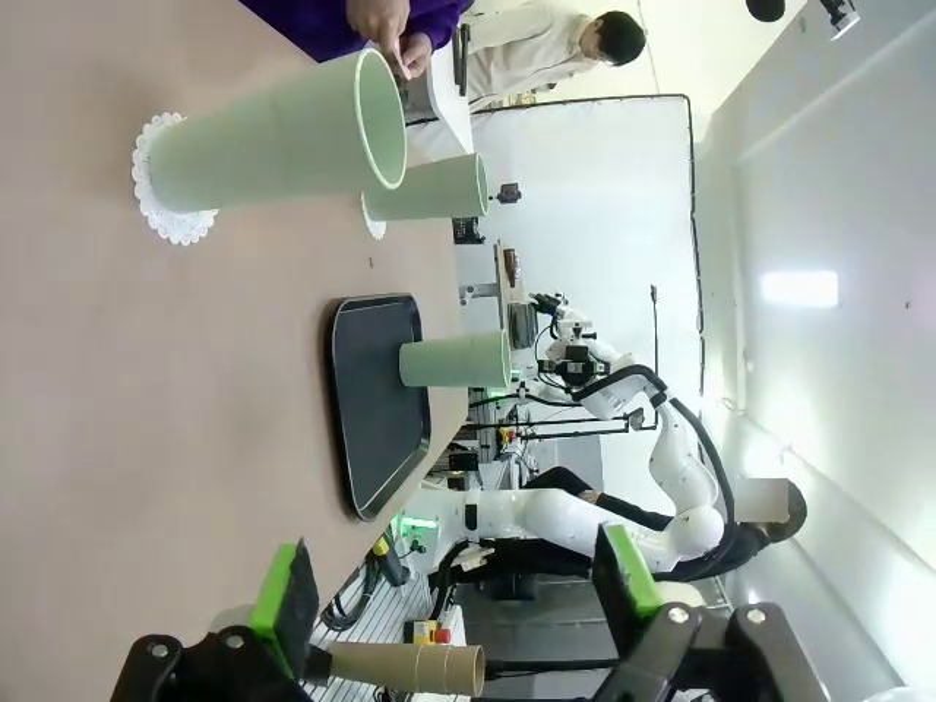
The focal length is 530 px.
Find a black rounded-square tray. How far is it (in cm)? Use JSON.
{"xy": [382, 423], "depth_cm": 69.6}
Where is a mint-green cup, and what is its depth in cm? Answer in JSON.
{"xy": [323, 132], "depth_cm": 25.5}
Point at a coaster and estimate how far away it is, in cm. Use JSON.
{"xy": [183, 230], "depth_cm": 32.9}
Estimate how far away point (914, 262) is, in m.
1.62
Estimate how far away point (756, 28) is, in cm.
348.9
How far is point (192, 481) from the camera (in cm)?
32.7
